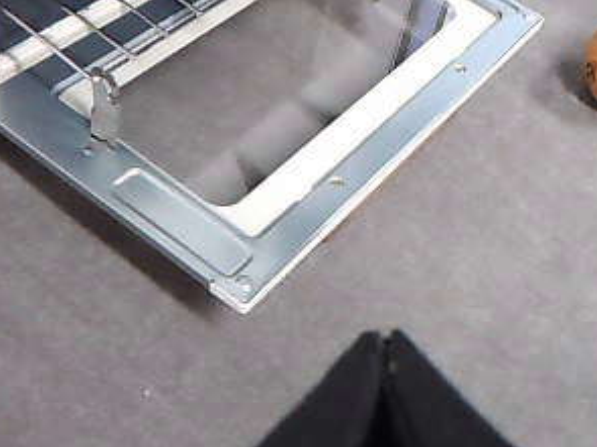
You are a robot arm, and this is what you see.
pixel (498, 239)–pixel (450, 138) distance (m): 0.075
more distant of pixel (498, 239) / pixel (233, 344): pixel (498, 239)
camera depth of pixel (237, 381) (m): 0.423
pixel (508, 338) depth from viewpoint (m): 0.464
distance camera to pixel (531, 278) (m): 0.489
